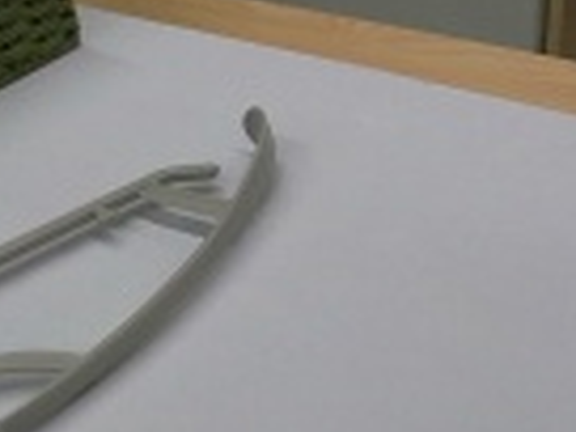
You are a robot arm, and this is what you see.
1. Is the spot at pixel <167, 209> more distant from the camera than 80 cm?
No.
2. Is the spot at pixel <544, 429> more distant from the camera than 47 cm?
No.
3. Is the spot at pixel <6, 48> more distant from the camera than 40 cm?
Yes.
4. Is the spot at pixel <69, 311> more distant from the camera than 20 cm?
Yes.
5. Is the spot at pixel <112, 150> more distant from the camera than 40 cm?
Yes.
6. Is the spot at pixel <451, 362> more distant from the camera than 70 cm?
No.
